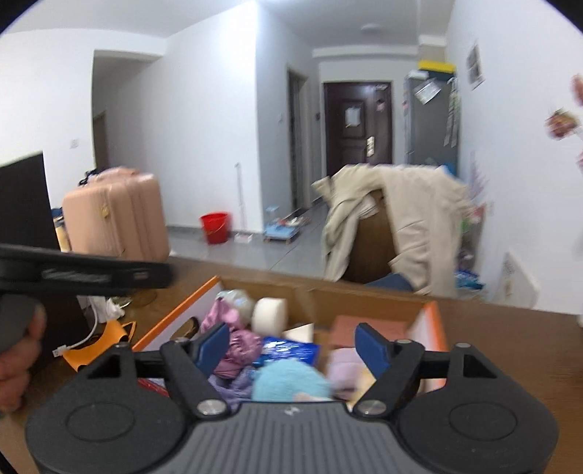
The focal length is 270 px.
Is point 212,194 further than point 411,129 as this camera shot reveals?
Yes

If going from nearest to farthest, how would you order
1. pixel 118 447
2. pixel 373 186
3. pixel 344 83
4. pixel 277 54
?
pixel 118 447
pixel 373 186
pixel 277 54
pixel 344 83

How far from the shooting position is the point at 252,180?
2770mm

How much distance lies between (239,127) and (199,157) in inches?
24.27

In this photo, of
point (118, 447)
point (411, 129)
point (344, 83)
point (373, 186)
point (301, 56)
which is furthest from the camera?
point (344, 83)

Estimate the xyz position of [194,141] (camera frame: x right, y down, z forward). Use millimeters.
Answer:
(-1112, -1114, 2867)

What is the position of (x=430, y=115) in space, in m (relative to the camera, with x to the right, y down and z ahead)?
(1.376, -1.249, 2.281)

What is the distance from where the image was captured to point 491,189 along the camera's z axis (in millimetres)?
1334

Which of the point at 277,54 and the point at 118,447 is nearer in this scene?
the point at 118,447

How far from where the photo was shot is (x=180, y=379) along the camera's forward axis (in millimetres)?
63

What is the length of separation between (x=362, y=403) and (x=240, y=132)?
9.402 feet

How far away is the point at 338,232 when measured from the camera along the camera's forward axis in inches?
38.65

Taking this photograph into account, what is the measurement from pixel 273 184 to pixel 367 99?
94.80 inches

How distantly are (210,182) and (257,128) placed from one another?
828 millimetres

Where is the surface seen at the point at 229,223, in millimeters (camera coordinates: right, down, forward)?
(-701, -155, 3044)

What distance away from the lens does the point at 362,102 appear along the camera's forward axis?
4016mm

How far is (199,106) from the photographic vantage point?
2.695 metres

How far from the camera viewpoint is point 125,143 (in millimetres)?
3278

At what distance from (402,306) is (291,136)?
3468 mm

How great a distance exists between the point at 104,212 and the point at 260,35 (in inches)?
111.17

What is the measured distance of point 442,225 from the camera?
2.707 feet

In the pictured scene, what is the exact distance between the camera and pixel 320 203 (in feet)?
14.698

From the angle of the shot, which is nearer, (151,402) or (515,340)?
(151,402)
